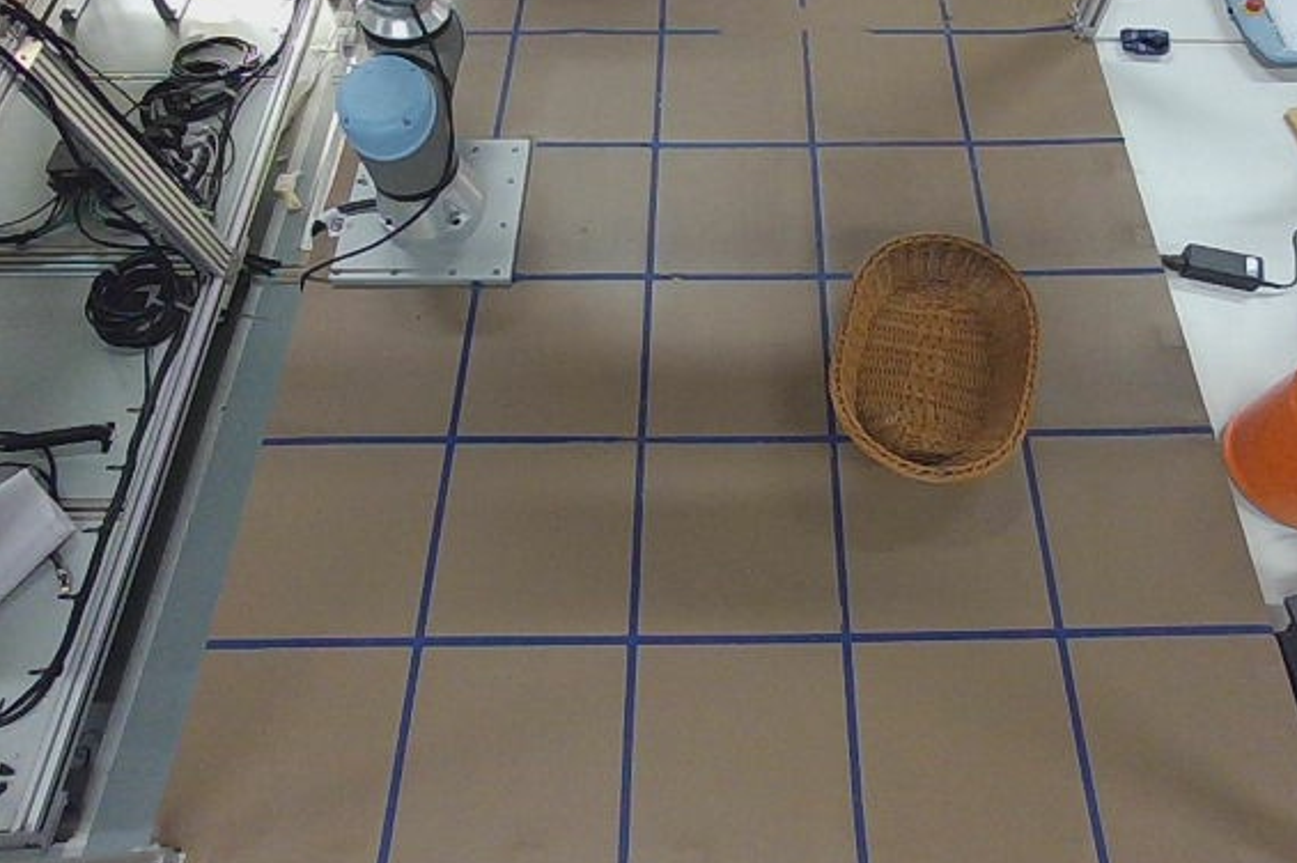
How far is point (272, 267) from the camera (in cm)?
215.3
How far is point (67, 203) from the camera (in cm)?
203.6
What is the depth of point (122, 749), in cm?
162.8
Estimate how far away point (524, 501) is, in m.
1.028
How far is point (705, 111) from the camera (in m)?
1.334
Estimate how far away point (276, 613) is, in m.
0.961
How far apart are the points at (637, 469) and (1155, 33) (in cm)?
121.1
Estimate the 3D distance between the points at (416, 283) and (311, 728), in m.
0.558
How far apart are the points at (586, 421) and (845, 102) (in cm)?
65.7
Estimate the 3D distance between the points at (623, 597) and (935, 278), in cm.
58.0
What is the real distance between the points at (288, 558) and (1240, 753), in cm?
107.1
